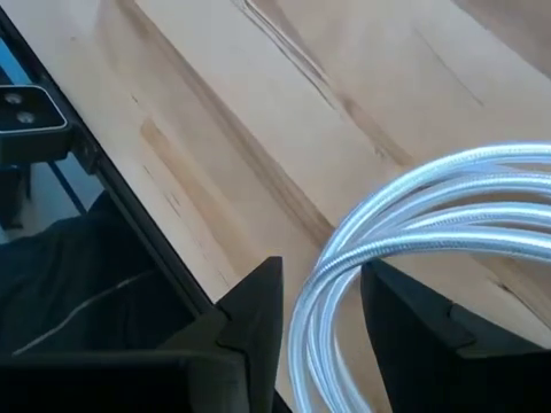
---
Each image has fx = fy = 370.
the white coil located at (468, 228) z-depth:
11.1 cm
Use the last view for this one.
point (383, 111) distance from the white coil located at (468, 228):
5.1 cm
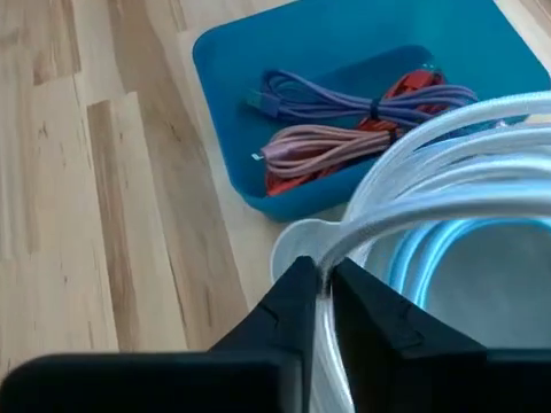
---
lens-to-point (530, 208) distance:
7.7 cm
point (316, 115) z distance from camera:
25.8 cm
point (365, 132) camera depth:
23.6 cm
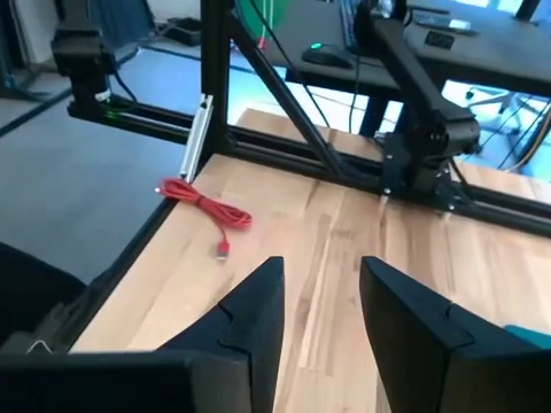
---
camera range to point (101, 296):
43.0 cm
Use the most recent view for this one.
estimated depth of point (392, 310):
7.9 cm
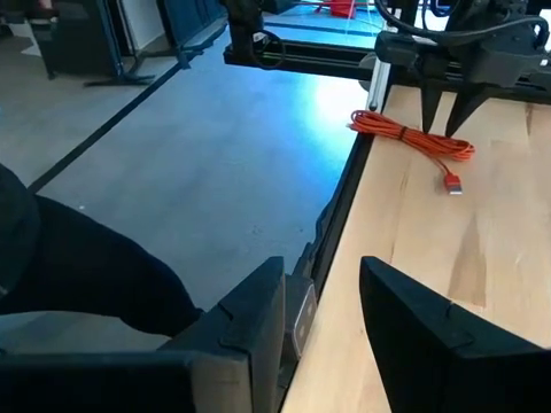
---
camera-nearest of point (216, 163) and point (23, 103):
point (216, 163)
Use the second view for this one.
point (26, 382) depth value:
3.6 cm
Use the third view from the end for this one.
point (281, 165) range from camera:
22.2 cm
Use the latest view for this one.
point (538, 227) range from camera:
35.0 cm
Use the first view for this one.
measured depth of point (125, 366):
3.6 cm
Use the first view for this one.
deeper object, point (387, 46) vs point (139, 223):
point (139, 223)
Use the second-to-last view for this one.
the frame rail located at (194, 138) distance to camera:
59.5 cm
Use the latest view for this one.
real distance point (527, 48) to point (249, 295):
35.1 cm
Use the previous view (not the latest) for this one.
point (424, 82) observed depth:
57.2 cm
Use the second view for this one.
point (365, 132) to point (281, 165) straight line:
6.0 cm
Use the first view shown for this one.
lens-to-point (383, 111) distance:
13.4 cm
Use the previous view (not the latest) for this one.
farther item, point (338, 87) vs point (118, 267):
point (338, 87)
